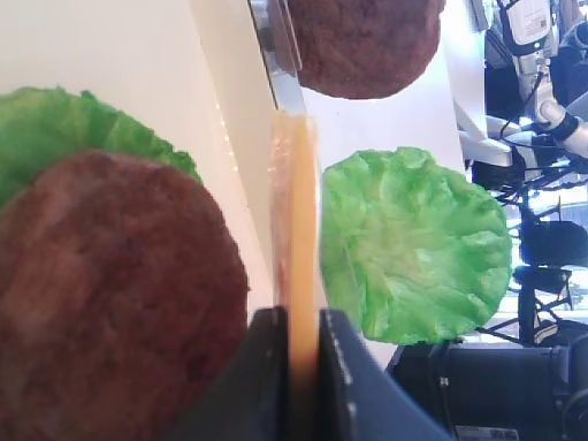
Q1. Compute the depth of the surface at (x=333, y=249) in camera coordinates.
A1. approximately 0.313m

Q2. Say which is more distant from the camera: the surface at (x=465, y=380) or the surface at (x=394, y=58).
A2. the surface at (x=465, y=380)

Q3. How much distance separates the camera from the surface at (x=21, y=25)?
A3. approximately 0.175m

